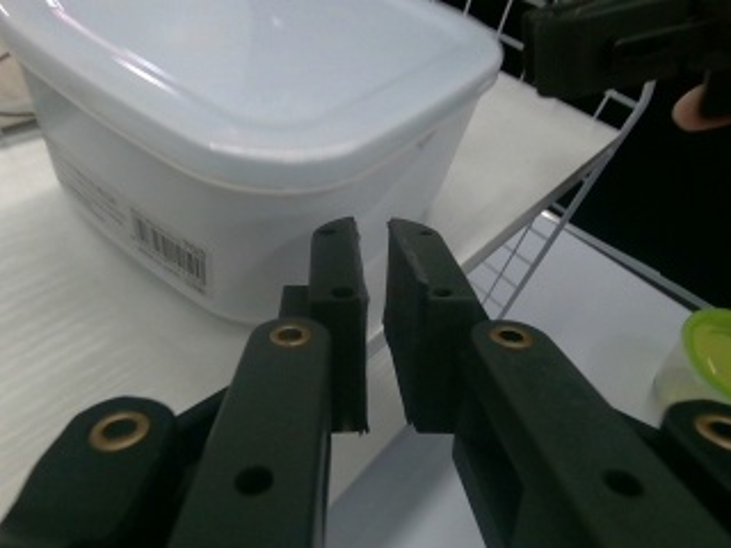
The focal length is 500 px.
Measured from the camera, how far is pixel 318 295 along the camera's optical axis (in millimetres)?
86

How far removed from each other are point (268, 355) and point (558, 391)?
0.039 m

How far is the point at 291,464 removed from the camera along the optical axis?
0.171 ft

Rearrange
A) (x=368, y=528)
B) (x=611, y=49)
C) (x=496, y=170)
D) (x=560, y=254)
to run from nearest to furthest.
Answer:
(x=611, y=49) < (x=496, y=170) < (x=368, y=528) < (x=560, y=254)

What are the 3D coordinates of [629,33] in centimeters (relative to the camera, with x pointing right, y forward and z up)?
(8.0, 15.4, 7.3)

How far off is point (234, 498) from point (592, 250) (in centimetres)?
56.5

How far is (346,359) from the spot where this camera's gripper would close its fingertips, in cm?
3.0

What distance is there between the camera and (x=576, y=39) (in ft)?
0.512

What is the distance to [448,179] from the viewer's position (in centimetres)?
22.1

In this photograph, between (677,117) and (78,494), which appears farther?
(677,117)

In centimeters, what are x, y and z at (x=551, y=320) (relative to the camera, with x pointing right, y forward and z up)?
(16.8, 46.0, -4.3)

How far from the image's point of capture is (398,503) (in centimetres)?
31.9

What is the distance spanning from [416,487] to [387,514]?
0.028 metres

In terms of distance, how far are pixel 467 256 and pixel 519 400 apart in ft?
0.416

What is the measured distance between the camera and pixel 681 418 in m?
0.064

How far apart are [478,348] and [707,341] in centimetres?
41.0

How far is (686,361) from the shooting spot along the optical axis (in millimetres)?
388

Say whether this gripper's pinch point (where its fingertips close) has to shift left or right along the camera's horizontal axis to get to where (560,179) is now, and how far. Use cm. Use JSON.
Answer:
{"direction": "right", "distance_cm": 8.6}

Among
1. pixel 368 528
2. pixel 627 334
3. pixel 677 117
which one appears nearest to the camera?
pixel 677 117

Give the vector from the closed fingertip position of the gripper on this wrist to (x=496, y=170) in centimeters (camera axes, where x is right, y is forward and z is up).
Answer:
(5.6, 12.0, 5.0)

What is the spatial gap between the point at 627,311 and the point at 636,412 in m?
0.115

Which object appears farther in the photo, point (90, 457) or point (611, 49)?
point (611, 49)

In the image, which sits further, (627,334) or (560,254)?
(560,254)

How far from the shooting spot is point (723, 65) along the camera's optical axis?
0.159 metres

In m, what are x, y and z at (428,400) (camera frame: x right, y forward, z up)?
(0.011, 0.088, -0.022)

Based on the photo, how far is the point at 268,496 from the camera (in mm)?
48

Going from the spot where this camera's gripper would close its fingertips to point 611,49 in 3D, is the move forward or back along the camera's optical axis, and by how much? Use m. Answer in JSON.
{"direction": "forward", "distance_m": 0.043}
